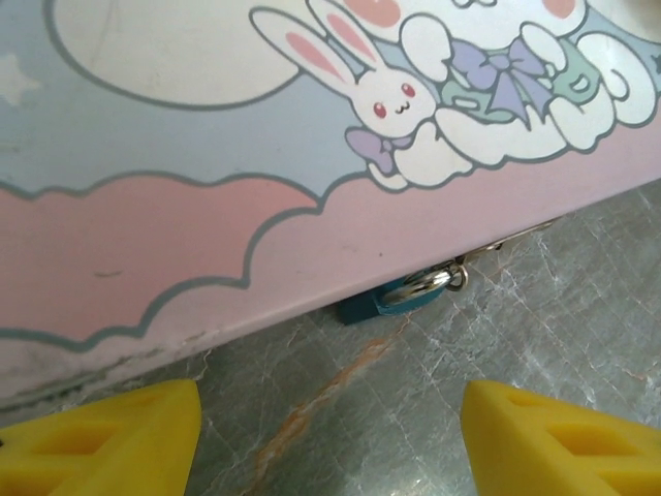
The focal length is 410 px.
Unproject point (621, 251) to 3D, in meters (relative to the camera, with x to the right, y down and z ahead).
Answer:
(0.133, 0.001, 0.181)

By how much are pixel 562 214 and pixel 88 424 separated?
90mm

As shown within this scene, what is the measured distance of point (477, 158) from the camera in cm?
6.2

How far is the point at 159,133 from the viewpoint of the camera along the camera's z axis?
0.150 ft

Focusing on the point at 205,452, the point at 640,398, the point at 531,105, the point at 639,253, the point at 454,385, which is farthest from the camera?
the point at 639,253

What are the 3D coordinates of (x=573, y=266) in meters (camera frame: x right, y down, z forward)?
(0.104, 0.007, 0.168)

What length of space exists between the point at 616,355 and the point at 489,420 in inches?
4.75

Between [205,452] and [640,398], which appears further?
[640,398]

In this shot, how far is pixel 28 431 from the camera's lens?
0.07 meters

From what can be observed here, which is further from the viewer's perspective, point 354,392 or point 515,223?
point 354,392

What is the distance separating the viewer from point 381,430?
12.3cm

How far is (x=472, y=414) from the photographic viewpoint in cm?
8.9

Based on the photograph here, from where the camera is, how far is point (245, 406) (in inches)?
4.39

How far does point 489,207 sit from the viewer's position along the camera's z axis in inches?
2.37

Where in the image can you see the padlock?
(390, 300)

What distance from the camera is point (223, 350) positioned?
11.3 centimetres

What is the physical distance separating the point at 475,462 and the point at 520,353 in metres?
0.07
